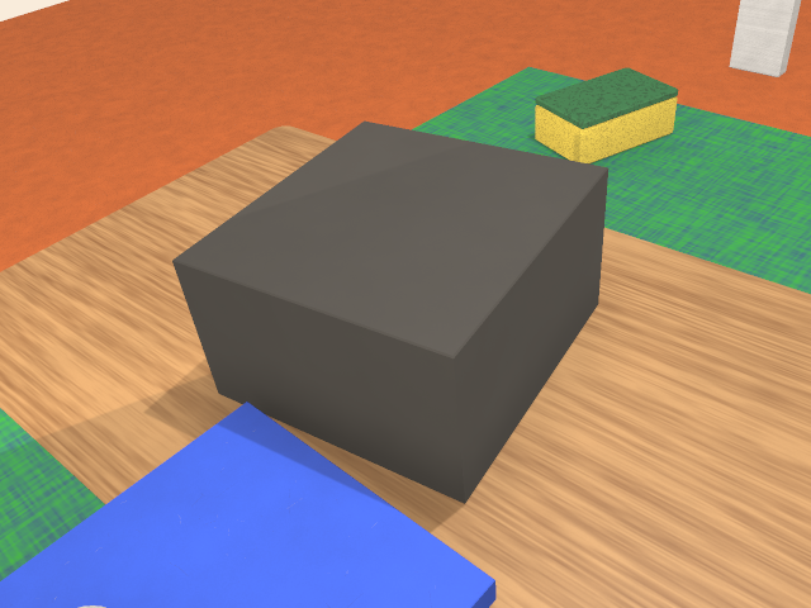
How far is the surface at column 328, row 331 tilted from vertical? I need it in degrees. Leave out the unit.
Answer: 0
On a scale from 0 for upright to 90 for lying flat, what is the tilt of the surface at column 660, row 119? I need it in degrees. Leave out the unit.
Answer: 0
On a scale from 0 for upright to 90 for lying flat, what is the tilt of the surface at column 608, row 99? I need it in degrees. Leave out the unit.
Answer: 90
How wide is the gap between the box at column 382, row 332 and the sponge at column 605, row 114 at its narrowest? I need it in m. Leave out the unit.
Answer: 0.160
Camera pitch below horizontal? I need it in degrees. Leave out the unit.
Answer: 38
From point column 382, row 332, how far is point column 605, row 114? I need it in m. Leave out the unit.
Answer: 0.357
